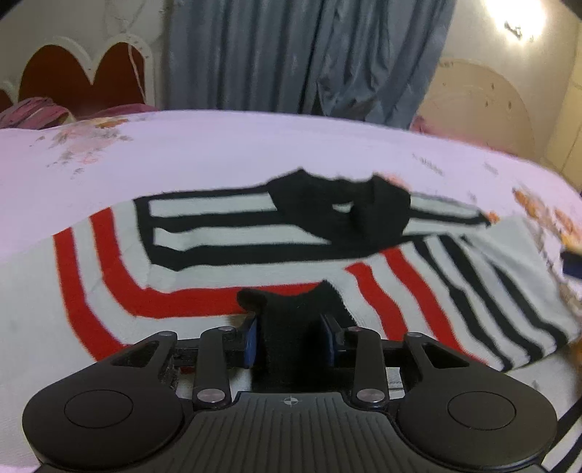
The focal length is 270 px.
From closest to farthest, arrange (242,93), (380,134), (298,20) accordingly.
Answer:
(380,134) < (298,20) < (242,93)

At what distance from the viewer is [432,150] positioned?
0.443 m

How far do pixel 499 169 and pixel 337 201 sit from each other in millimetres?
512

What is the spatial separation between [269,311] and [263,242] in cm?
7.8

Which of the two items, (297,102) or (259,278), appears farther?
(297,102)

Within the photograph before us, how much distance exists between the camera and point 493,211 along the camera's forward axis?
0.332m

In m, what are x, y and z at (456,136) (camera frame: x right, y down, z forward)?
(1.200, -0.834, 1.585)

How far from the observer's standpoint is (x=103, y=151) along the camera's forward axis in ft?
0.945

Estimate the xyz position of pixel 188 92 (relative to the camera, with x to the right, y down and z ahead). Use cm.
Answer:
(-55.2, -85.0, 120.2)

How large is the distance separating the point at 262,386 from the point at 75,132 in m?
0.482

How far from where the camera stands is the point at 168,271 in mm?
176

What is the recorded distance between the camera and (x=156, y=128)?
348mm

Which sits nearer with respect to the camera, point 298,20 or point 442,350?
point 442,350

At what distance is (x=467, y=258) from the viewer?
23.0 cm

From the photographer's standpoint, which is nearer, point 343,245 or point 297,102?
point 343,245

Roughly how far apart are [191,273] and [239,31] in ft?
4.637

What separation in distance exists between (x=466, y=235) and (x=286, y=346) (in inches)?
9.47

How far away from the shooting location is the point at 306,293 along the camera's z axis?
0.171 metres

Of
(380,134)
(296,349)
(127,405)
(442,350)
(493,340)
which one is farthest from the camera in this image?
(380,134)

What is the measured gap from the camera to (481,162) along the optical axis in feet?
1.556

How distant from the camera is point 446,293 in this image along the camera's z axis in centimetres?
19.8

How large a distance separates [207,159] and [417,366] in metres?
0.294

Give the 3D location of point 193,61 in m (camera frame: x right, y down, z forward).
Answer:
(-0.505, -0.982, 1.090)
